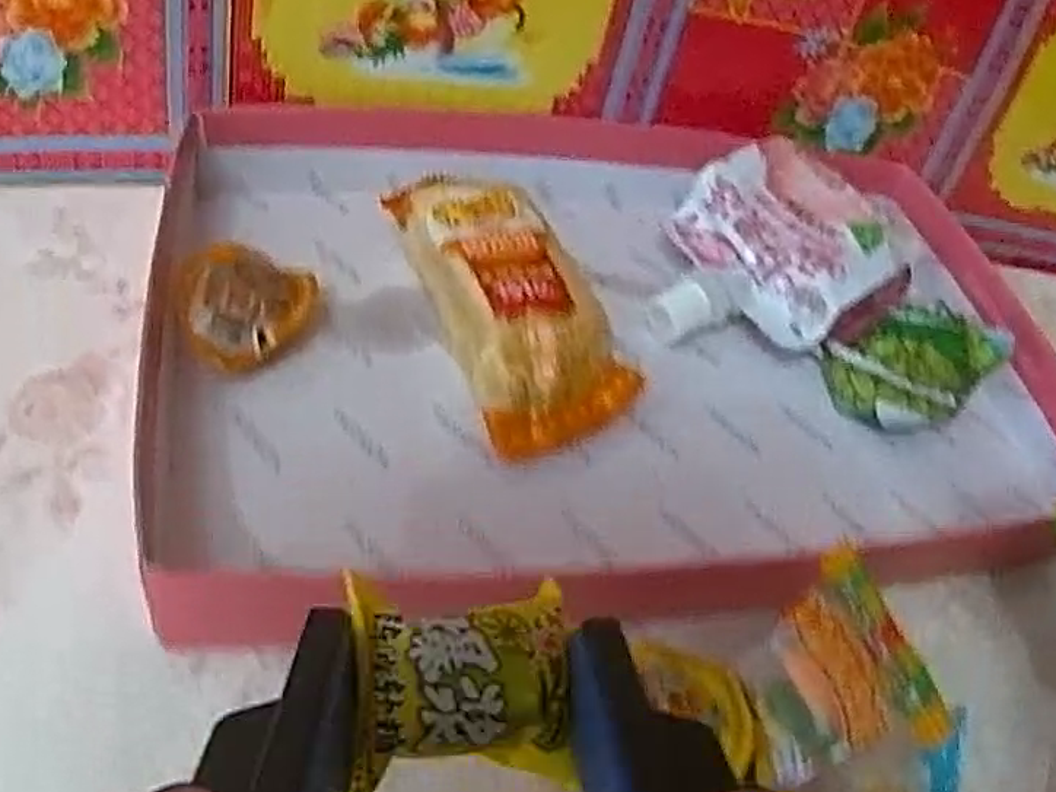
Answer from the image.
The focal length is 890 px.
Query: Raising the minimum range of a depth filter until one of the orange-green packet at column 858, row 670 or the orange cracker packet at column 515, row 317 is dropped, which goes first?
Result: The orange-green packet
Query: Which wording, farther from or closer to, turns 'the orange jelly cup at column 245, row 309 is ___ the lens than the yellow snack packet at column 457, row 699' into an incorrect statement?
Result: Closer to
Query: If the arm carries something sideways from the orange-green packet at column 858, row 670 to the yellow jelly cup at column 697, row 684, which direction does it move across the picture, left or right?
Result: Left
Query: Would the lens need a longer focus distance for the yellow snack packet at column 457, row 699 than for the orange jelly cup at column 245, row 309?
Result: No
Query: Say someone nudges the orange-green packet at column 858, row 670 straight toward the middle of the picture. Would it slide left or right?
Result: Left
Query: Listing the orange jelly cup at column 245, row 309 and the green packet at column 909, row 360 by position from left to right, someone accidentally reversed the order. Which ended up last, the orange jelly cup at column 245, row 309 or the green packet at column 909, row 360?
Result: The orange jelly cup
